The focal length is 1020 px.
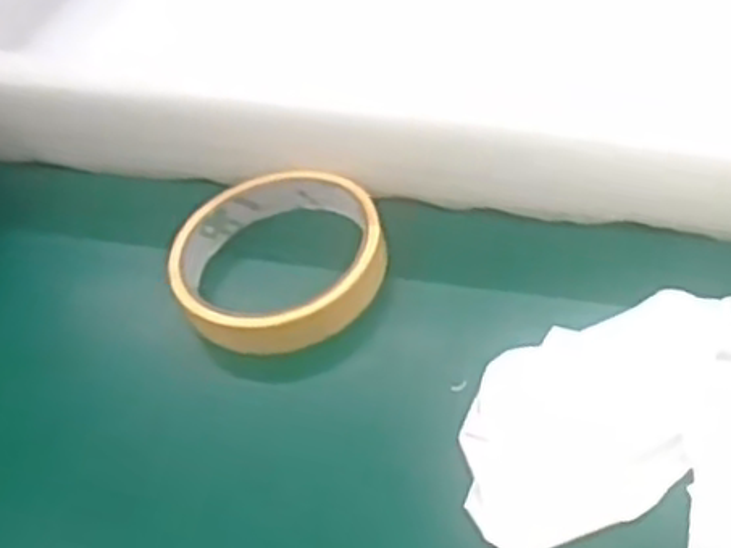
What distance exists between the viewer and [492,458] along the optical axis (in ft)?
1.210

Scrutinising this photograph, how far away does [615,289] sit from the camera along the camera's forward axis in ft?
1.356

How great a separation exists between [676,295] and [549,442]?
8.7 centimetres

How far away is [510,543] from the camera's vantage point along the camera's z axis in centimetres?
35.0

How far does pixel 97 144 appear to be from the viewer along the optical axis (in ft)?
1.757

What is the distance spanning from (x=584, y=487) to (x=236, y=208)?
8.45 inches

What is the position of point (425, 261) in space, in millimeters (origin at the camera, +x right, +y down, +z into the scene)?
(27, -5, 443)

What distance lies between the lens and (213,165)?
1.768ft

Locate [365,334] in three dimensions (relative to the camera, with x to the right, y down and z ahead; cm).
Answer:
(0.2, 2.5, 42.4)

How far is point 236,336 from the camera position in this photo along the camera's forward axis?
16.57 inches

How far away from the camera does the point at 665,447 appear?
0.355m

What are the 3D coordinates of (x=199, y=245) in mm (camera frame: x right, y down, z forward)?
(-70, -13, 469)

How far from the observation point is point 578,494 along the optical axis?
354 mm

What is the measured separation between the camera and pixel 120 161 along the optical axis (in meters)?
0.541
